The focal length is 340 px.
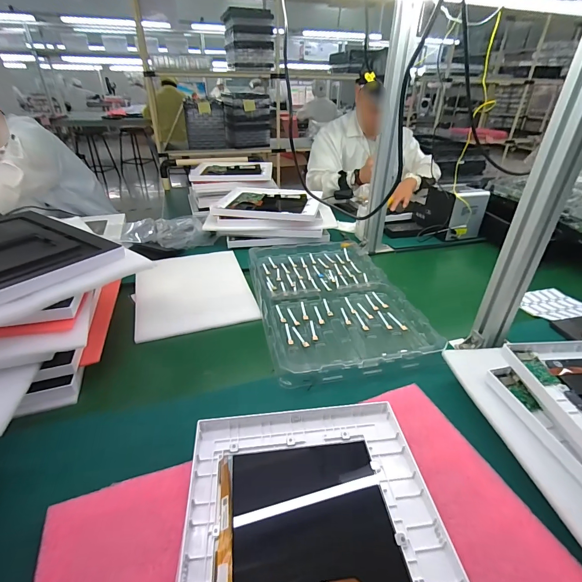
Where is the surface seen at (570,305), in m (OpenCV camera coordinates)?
(0.626, 0.033, 0.751)

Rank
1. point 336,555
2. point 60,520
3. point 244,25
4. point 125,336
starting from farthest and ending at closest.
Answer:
point 244,25 > point 336,555 > point 125,336 > point 60,520

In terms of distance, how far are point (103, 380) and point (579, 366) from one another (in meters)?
0.751

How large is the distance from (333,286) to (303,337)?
0.199 m

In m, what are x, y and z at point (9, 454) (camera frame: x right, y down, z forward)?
(-0.358, 0.208, 0.426)

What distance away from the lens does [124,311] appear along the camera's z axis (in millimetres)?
686

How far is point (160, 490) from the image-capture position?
0.381 meters

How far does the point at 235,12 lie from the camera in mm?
2257

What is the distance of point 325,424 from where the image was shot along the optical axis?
44.4 cm

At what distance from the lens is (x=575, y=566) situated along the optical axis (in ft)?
1.060

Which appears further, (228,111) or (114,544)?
(228,111)

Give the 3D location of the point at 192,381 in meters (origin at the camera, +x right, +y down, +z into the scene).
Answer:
(-0.217, 0.200, 0.743)

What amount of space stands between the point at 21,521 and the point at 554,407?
0.675 meters

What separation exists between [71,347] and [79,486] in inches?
8.34

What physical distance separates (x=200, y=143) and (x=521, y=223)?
8.402ft

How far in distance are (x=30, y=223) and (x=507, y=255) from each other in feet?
2.731

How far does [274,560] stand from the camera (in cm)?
83.9

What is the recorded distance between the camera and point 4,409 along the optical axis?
1.400 feet

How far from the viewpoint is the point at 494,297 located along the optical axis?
22.36 inches

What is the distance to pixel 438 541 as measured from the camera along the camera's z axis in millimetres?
330

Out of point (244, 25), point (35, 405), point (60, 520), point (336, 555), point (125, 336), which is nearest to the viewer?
point (60, 520)

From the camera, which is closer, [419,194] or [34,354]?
[34,354]

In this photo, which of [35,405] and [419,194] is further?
[419,194]
